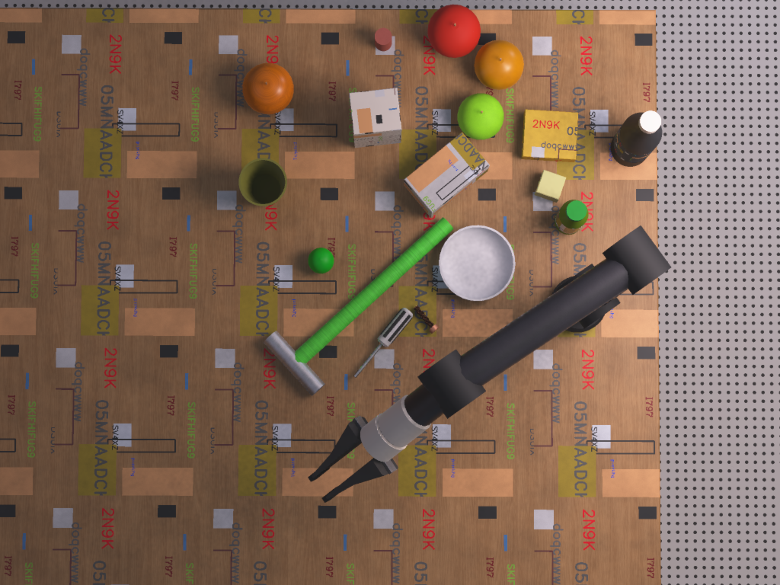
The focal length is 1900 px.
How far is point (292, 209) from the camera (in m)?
2.917
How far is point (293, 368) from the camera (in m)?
2.871
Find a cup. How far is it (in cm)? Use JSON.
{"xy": [263, 182], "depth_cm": 291.6}
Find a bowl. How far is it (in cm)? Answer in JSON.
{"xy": [477, 263], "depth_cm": 290.6}
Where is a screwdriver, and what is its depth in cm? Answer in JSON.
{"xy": [389, 334], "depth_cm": 287.9}
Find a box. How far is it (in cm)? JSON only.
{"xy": [549, 135], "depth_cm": 289.9}
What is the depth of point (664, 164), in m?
3.576
